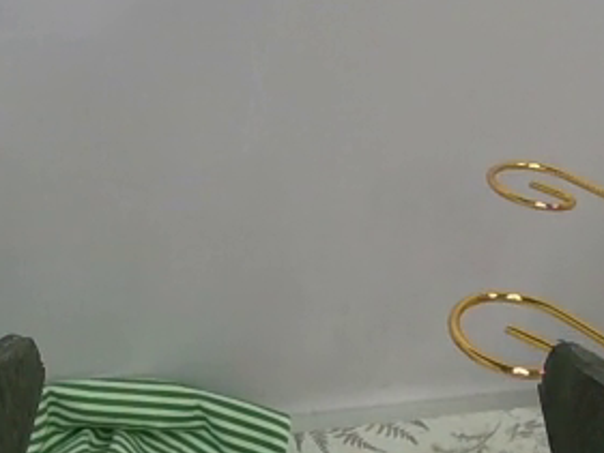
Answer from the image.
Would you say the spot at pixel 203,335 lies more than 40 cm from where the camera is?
Yep
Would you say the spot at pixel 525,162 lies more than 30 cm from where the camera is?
Yep
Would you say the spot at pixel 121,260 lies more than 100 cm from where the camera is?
Nope
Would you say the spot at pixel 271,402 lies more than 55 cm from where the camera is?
Yep
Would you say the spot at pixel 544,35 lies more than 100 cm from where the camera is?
Nope
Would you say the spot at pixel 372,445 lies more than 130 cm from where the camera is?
Nope
